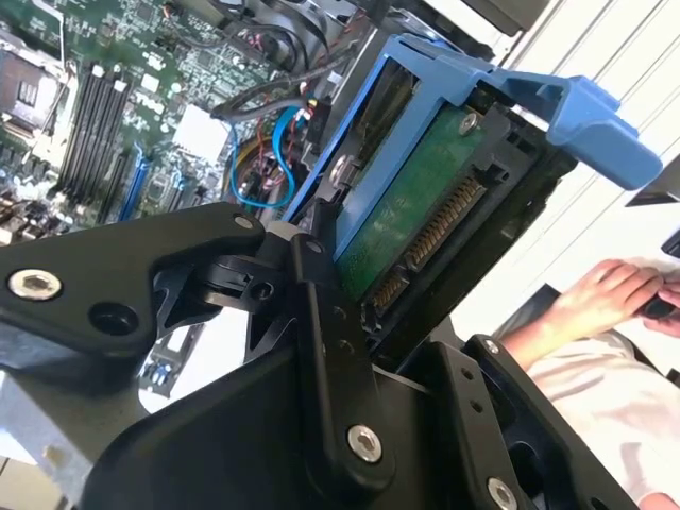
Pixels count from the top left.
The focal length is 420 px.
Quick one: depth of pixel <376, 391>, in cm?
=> From the viewpoint of this photo, pixel <376, 391> is 7.5 cm away.
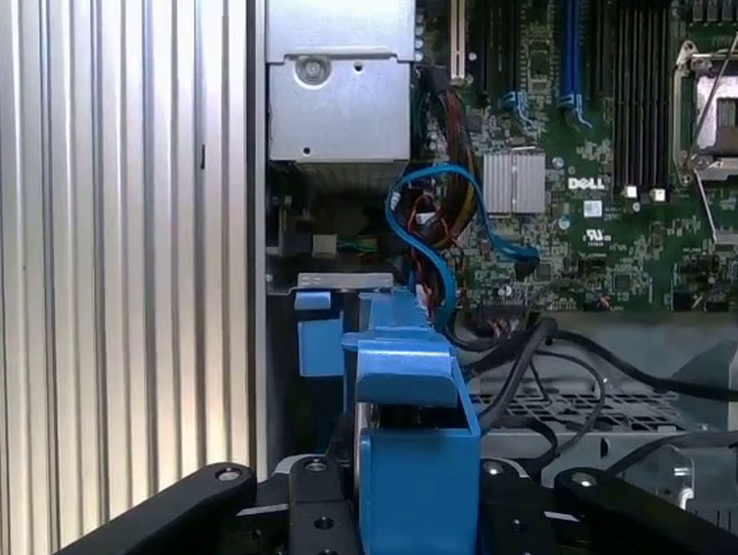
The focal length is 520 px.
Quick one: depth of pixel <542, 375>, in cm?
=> From the viewpoint of this photo, pixel <542, 375> is 39.4 cm away.
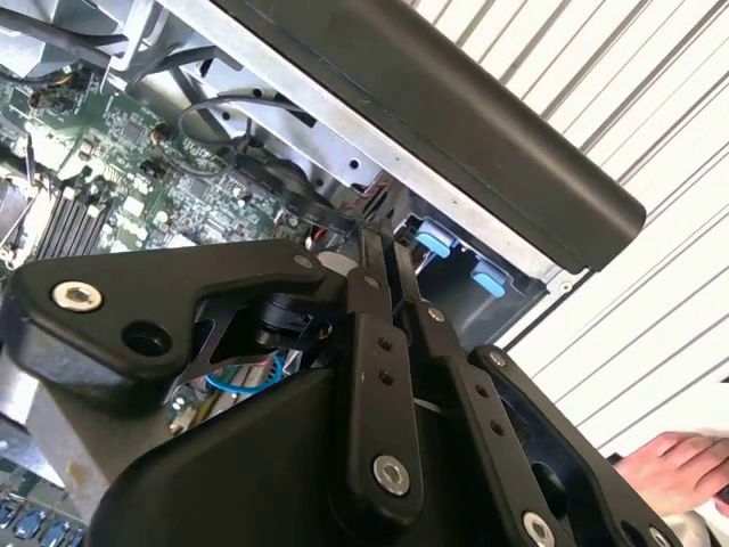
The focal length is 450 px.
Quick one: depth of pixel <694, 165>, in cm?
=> From the viewpoint of this photo, pixel <694, 165> is 31.6 cm away.
